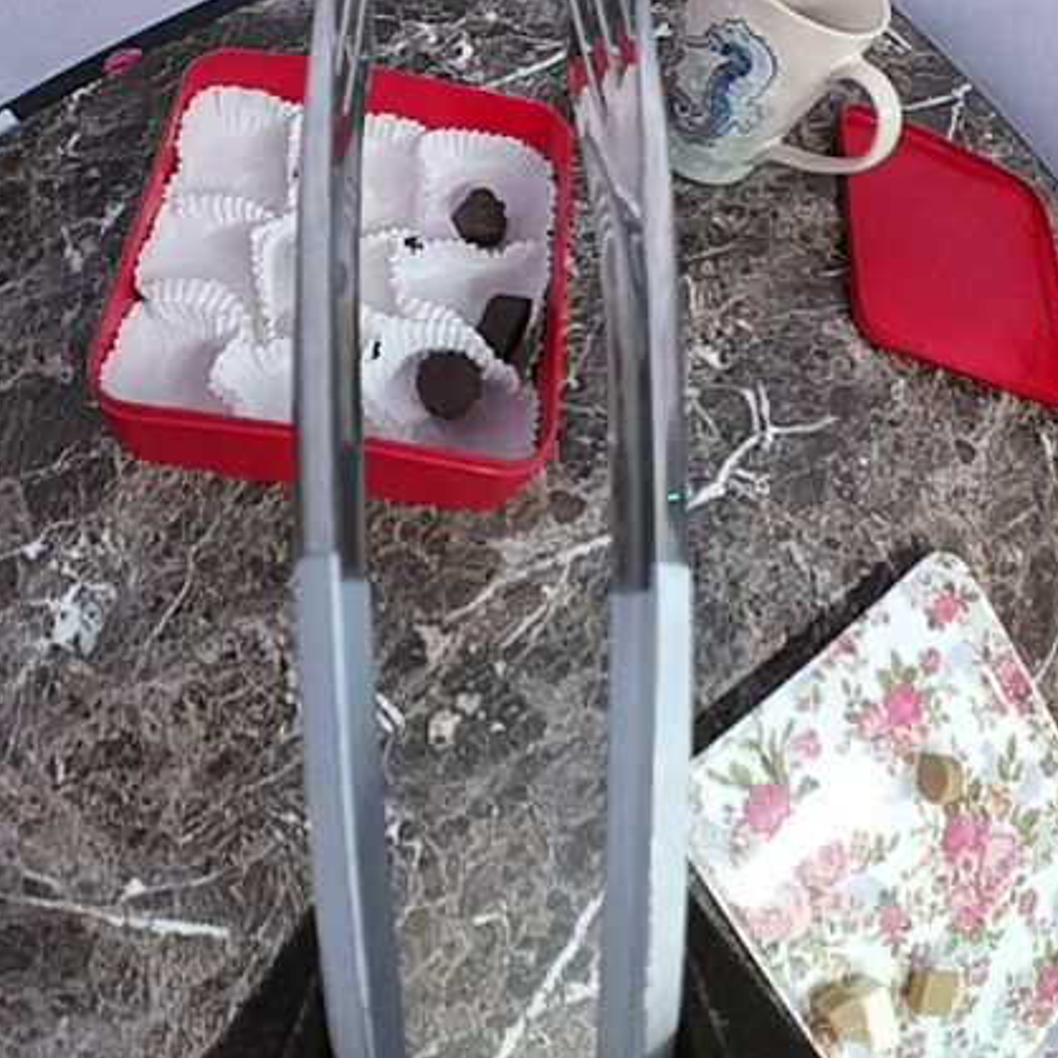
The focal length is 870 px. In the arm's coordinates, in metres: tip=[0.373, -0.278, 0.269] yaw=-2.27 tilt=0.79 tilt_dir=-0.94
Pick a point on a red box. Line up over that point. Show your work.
Red box: at (229, 446)
Where the gripper would land: (357, 814)
Gap right in the picture ≈ -0.055 m
Gap up in the picture ≈ 0.139 m
Picture right, in the arm's axes = (cos(yaw), sin(yaw)) = (cos(-2.27), sin(-2.27)) = (-0.644, -0.765)
Picture up, in the arm's axes = (-sin(yaw), cos(yaw)) = (0.765, -0.644)
Move = gap right · picture right + gap up · picture up = -0.055 · (-0.644, -0.765) + 0.139 · (0.765, -0.644) = (0.142, -0.047) m
New position = tip + move = (0.373, -0.278) + (0.142, -0.047) = (0.515, -0.325) m
Length of the move = √(0.142² + (-0.047)²) = 0.150 m
Lined up before the move (within 0.02 m)? 0.150 ≥ 0.02, so no
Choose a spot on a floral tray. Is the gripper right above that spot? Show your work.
Floral tray: at (841, 877)
Where the gripper would land: (357, 814)
Gap right in the picture ≈ 0.221 m
Gap up in the picture ≈ -0.045 m
Picture right, in the arm's axes = (cos(yaw), sin(yaw)) = (cos(-2.27), sin(-2.27)) = (-0.644, -0.765)
Picture up, in the arm's axes = (-sin(yaw), cos(yaw)) = (0.765, -0.644)
Move = gap right · picture right + gap up · picture up = 0.221 · (-0.644, -0.765) + (-0.045) · (0.765, -0.644) = (-0.177, -0.140) m
New position = tip + move = (0.373, -0.278) + (-0.177, -0.140) = (0.196, -0.418) m
Length of the move = √((-0.177)² + (-0.140)²) = 0.226 m
Lined up (within 0.02 m)? 0.226 ≥ 0.02, so no
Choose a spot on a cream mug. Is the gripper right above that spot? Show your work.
Cream mug: at (785, 41)
Where the gripper would land: (357, 814)
Gap right in the picture ≈ 0.168 m
Gap up in the picture ≈ 0.315 m
Picture right, in the arm's axes = (cos(yaw), sin(yaw)) = (cos(-2.27), sin(-2.27)) = (-0.644, -0.765)
Picture up, in the arm's axes = (-sin(yaw), cos(yaw)) = (0.765, -0.644)
Move = gap right · picture right + gap up · picture up = 0.168 · (-0.644, -0.765) + 0.315 · (0.765, -0.644) = (0.133, -0.331) m
New position = tip + move = (0.373, -0.278) + (0.133, -0.331) = (0.506, -0.609) m
Length of the move = √(0.133² + (-0.331)²) = 0.357 m
Lined up (within 0.02 m)? 0.357 ≥ 0.02, so no
